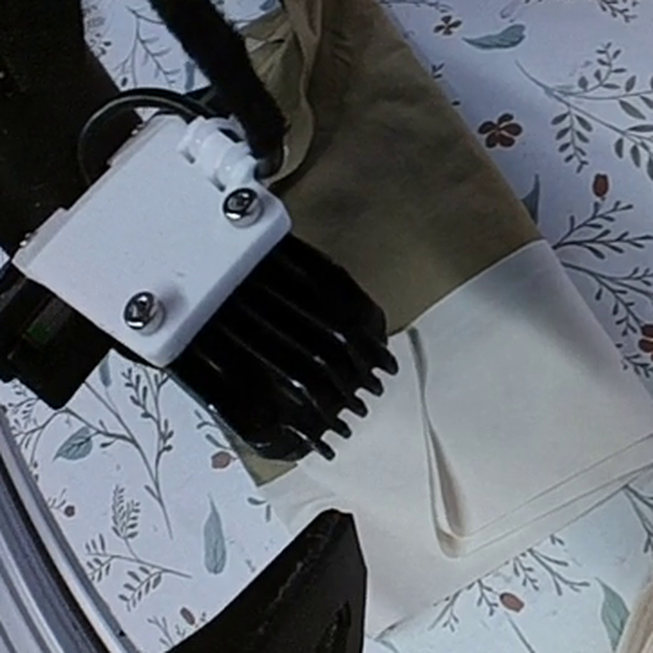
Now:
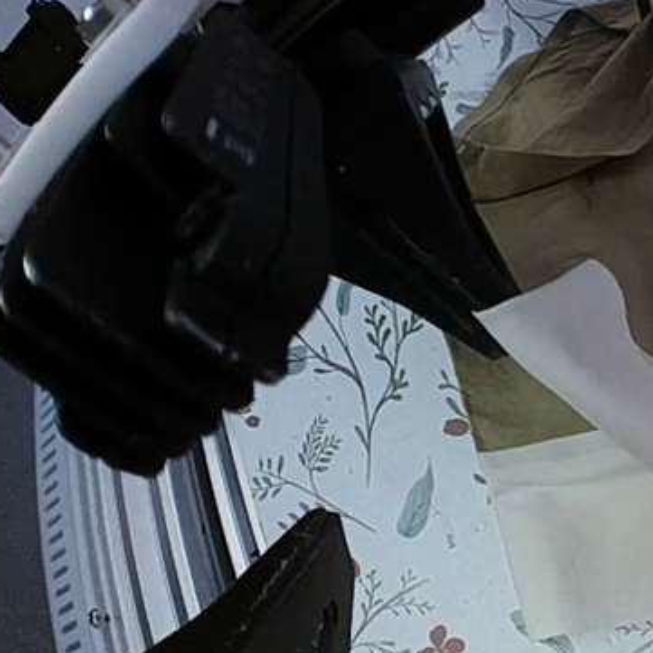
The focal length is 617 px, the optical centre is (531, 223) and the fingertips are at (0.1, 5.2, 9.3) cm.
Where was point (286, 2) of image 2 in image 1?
out of view
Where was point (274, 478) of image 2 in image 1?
[101, 557]
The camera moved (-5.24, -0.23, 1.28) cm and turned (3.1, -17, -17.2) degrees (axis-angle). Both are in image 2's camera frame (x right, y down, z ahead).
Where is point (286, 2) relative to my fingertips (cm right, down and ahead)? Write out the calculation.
Same point in image 1: out of view, so can't triangulate
Depth ≈ 10.9 cm
Right of the camera ≈ -4.8 cm
Down from the camera ≈ -4.3 cm
Offset = (right, down, depth) - fingertips = (-4.8, -4.3, 10.9) - (0.1, 5.2, 9.3) = (-4.9, -9.5, 1.6) cm
Between the fingers? no
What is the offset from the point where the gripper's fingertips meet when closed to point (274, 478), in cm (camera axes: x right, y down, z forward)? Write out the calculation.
Same point in image 1: (101, 557)
Lens distortion: too large to triangulate
Depth ≈ 23.5 cm
Right of the camera ≈ -11.1 cm
Down from the camera ≈ 11.0 cm
Offset = (right, down, depth) - fingertips = (-11.1, 11.0, 23.5) - (0.1, 5.2, 9.3) = (-11.2, 5.8, 14.2) cm
Between the fingers? no
